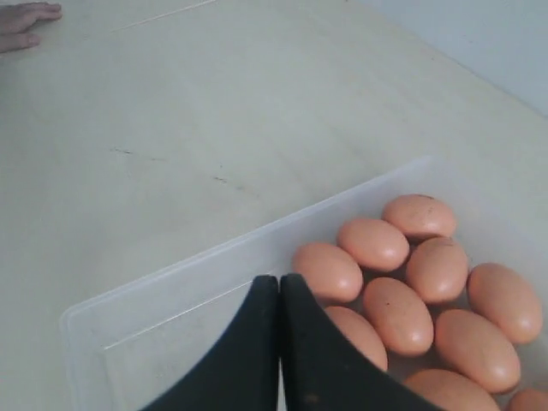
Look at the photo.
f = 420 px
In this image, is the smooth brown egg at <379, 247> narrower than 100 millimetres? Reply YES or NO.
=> YES
